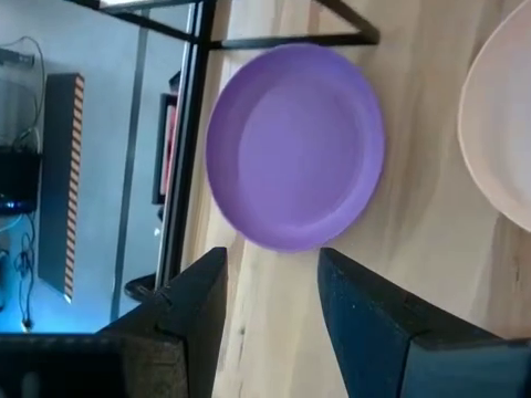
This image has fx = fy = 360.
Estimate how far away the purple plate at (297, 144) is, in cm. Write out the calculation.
Physical size ≈ 19.4 cm
Edges: (294, 44), (294, 251)
Size in pixels = 251 − 44 = 207 px
Distance = focal length × physical size / size in pixels = 360 × 19.4 / 207 = 33.7 cm
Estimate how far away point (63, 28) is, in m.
2.355
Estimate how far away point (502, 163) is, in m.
0.260
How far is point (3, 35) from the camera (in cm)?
290.7
